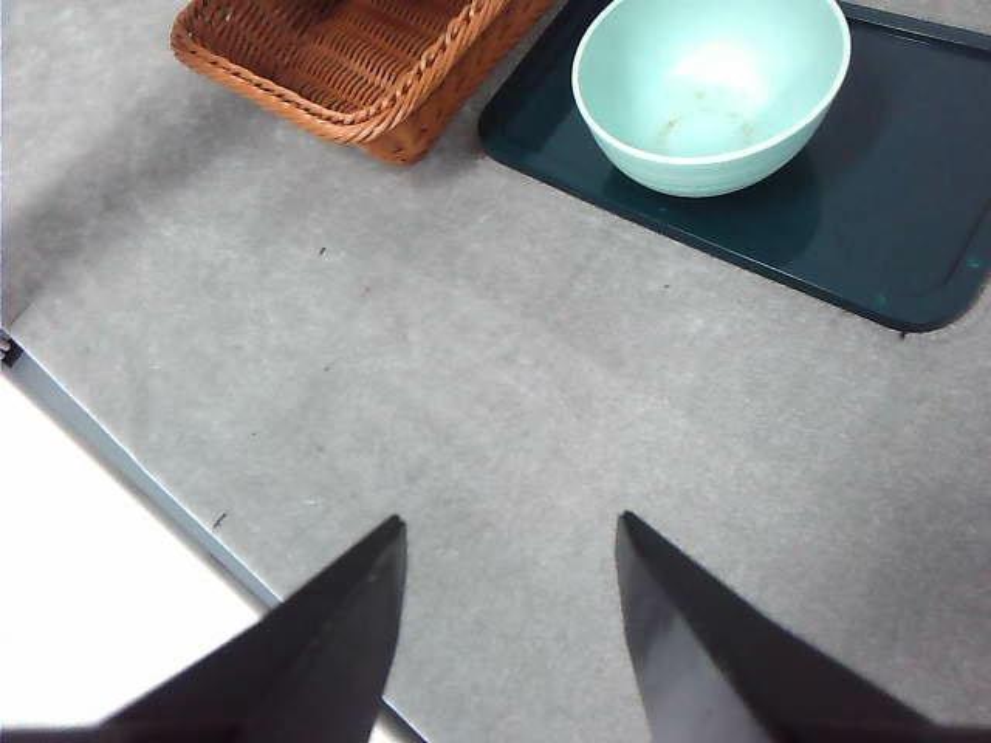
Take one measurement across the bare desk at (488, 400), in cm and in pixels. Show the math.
True span ≈ 26.1 cm
Endpoints: (390, 698), (557, 193)
Span in pixels = sqrt((557 - 390)^2 + (698 - 193)^2) = 532 px
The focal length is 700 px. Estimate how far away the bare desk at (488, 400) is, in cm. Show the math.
Depth = focal length * true span / span in pixels = 700 * 26.1 / 532 = 34.3 cm
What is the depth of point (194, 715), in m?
0.068
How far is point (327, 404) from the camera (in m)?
0.363
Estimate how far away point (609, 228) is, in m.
0.363
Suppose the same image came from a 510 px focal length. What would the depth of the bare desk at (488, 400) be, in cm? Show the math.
Depth = focal length * true span / span in pixels = 510 * 26.1 / 532 = 25.0 cm
